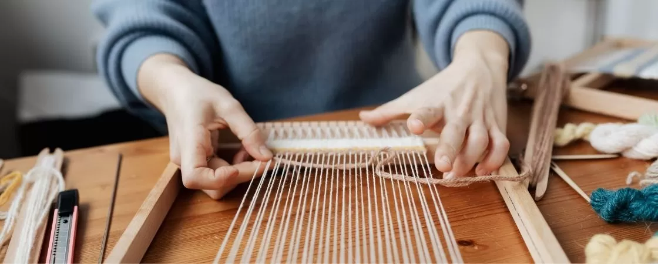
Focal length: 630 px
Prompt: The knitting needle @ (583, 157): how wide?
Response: 4 mm

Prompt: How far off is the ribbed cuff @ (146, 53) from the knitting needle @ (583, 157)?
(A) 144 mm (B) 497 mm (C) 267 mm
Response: B

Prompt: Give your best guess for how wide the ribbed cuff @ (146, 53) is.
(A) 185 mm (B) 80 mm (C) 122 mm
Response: B

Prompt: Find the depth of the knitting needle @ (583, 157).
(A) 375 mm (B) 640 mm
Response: B

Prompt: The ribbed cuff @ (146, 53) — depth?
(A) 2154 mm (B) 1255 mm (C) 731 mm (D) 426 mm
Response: C

